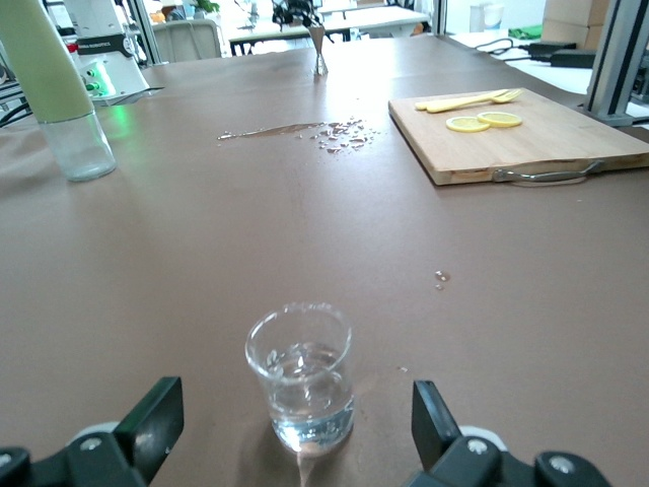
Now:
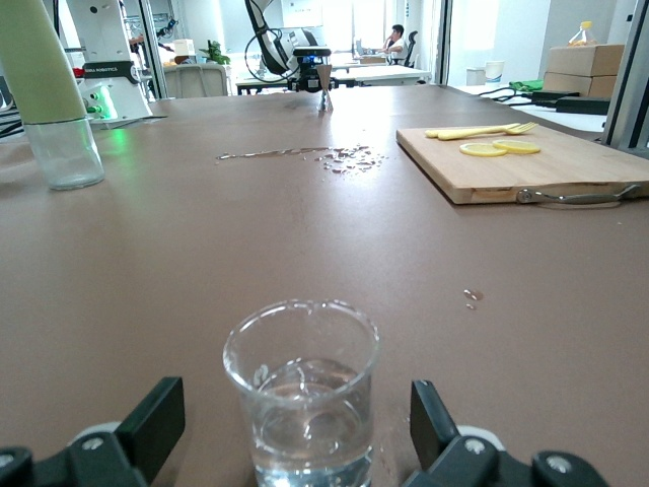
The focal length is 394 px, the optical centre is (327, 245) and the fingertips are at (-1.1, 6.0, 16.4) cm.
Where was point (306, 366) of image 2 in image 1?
[302, 348]
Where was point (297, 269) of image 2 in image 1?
[296, 257]
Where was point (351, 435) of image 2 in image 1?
[338, 394]
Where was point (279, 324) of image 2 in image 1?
[281, 322]
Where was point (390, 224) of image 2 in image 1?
[378, 208]
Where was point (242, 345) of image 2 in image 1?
[257, 339]
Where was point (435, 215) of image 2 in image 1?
[418, 197]
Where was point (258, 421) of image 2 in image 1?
[271, 391]
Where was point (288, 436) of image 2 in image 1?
[293, 400]
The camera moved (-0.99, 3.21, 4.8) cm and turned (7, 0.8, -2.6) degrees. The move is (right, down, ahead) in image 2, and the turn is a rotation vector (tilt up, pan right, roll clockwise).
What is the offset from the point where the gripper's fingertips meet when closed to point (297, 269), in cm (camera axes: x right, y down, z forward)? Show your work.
Match in image 1: (296, 257)
Lens distortion: small
Without the rotation = (296, 257) rotated by (-7, -0.8, 2.6) degrees = (288, 304)
Shift in y = 304 − 269 = 35 px
Pixels from centre = 304 − 245 = 59 px
Depth = (focal length × move down − pixels from centre × move ahead) / shift = (394 × 3.21 − 59 × 4.8) / 35 = (1264.74 − 283.2) / 35 = 981.54 / 35 = 28.0 cm
Right of the camera = (x − centre x) × depth / focal length = (297 − 327) × 28.0 / 394 = -2.1 cm
Down from the camera = (y − centre y) × depth / focal length = (269 − 245) × 28.0 / 394 = 1.7 cm
From the fingertips = (right, down, depth) − fingertips = (-2.1, 1.7, 28.0) − (-1.1, 6.0, 16.4) = (-1.0, -4.3, 11.6) cm
Would closing now pinch that exact spot? no
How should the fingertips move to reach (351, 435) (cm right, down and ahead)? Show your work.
Match in image 1: (338, 394)
Lens distortion: small
Without the rotation = (338, 394) rotated by (-7, -0.8, 2.6) degrees = (325, 452)
Shift in x = 325 − 351 = -26 px
Pixels from centre = 325 − 327 = -2 px
Depth = (focal length × move right − pixels from centre × move ahead) / shift = (394 × (-0.99) − (-2) × 4.8) / (-26) = (-390.06 − (-9.6)) / (-26) = -380.46 / (-26) = 14.6 cm
Right of the camera = (x − centre x) × depth / focal length = (351 − 327) × 14.6 / 394 = 0.9 cm
Down from the camera = (y − centre y) × depth / focal length = (435 − 245) × 14.6 / 394 = 7.0 cm
From the fingertips = (right, down, depth) − fingertips = (0.9, 7.0, 14.6) − (-1.1, 6.0, 16.4) = (2.0, 1.0, -1.8) cm
Would closing now pinch that exact spot? yes
